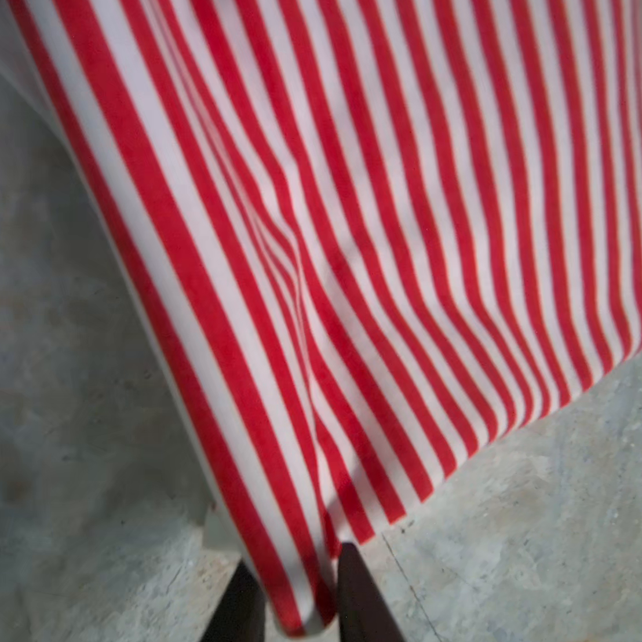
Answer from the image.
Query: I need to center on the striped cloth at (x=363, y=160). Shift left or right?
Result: right
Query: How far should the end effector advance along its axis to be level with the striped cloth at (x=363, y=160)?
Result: 2.4in
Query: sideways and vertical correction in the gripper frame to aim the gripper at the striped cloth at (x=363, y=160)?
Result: 0.7in right, then 3.1in up
